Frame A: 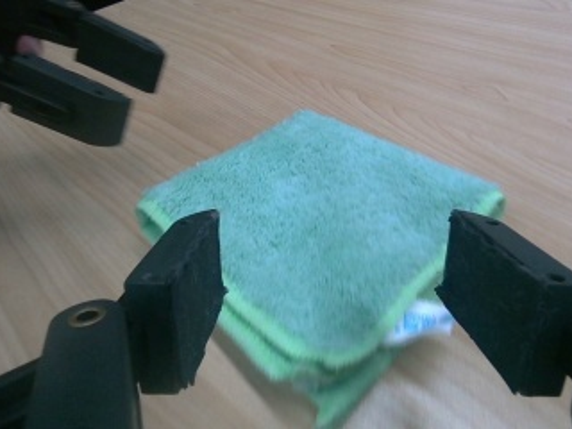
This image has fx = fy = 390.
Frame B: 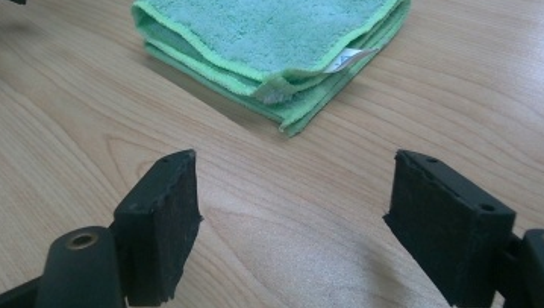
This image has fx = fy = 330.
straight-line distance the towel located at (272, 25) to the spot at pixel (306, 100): 56 millimeters
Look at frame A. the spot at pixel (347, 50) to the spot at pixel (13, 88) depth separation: 189 millimeters
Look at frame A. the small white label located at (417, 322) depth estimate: 134 millimeters
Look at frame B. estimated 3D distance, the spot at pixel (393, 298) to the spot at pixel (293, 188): 54 millimeters
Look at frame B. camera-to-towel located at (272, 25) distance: 184 millimeters
